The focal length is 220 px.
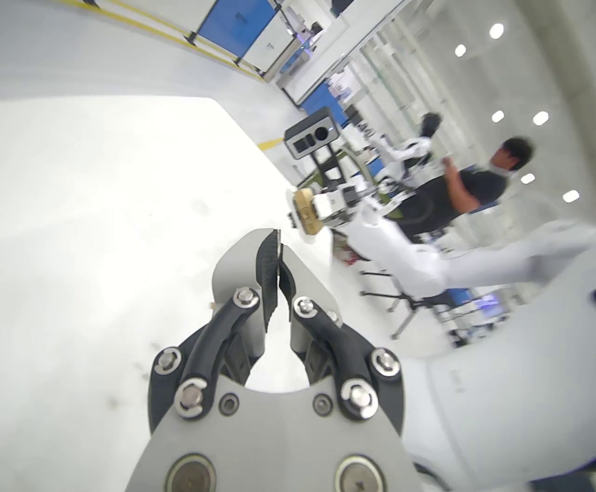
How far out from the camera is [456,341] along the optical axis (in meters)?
4.295

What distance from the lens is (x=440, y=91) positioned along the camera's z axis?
418.9 cm

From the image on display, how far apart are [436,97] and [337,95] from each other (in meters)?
2.054

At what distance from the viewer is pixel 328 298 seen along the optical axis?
9.4 centimetres

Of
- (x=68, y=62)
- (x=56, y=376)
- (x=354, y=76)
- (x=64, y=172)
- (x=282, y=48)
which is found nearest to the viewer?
(x=56, y=376)

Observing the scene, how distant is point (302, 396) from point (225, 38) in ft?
14.183

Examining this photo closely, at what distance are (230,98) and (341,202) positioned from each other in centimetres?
317.4

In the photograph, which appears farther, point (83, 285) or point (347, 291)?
point (347, 291)

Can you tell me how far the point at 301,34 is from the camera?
13.445ft

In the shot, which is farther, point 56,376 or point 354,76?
point 354,76

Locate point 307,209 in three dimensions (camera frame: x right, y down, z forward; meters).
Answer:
(0.024, -0.036, 0.208)

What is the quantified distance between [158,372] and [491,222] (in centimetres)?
629.6

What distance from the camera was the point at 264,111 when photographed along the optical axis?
353.5 cm

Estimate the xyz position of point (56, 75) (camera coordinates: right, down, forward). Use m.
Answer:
(-1.174, -0.901, 1.011)

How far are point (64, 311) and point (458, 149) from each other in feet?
20.533

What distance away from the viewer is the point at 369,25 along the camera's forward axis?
383.6 cm

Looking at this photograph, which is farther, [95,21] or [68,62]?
[95,21]

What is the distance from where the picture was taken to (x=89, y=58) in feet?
4.059

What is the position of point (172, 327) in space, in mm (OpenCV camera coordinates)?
(-120, 87, 243)

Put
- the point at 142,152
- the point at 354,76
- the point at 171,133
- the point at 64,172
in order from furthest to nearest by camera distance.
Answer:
the point at 354,76
the point at 171,133
the point at 142,152
the point at 64,172

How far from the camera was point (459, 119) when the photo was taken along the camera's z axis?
168.89 inches

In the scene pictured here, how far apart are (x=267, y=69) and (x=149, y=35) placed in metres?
3.191

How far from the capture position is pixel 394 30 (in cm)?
406.2
